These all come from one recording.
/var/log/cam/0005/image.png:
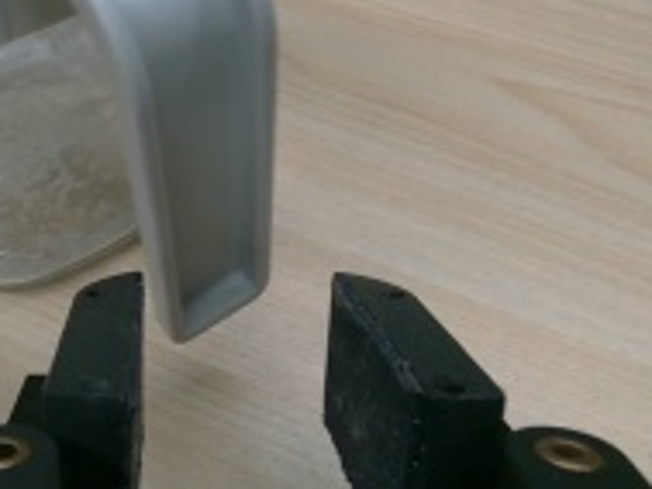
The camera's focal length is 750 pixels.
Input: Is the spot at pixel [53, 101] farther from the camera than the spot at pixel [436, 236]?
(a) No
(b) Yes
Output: a
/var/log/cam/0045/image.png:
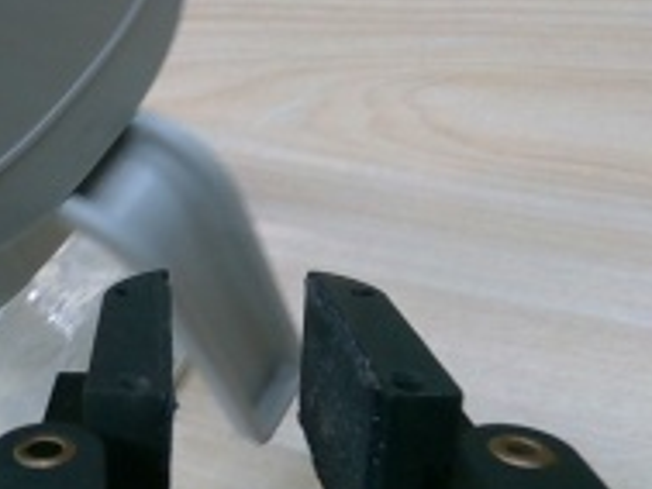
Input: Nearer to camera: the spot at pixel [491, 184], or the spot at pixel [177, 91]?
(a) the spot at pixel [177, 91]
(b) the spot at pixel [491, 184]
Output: b
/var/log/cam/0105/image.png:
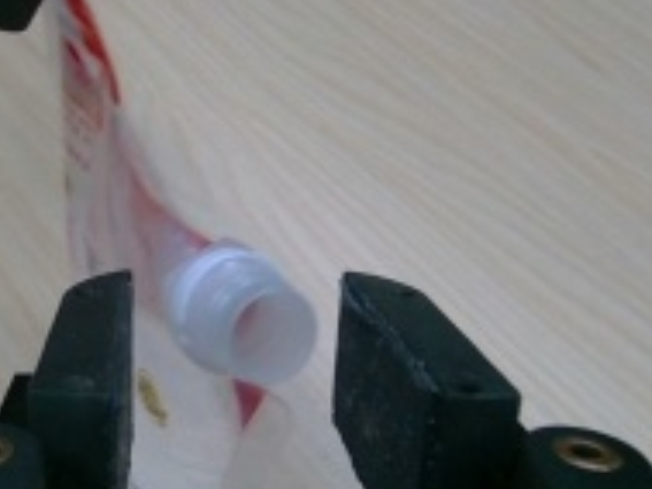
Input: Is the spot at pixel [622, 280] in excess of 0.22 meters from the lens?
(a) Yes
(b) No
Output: a
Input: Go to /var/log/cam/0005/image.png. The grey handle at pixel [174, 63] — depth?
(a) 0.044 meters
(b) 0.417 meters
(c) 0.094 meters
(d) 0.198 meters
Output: c
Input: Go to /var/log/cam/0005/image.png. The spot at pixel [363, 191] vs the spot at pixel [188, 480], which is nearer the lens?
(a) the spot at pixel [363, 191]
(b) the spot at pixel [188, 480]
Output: b
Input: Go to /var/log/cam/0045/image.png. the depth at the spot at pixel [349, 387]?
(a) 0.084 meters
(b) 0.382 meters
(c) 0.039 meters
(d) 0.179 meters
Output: a
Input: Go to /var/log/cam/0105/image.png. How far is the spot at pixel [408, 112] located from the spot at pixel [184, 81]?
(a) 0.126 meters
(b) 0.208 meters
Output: a
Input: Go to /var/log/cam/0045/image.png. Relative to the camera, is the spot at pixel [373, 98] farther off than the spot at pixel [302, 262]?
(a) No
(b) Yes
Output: b
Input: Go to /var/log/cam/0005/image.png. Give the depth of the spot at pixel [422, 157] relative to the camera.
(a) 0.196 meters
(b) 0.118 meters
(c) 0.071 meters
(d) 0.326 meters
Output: a
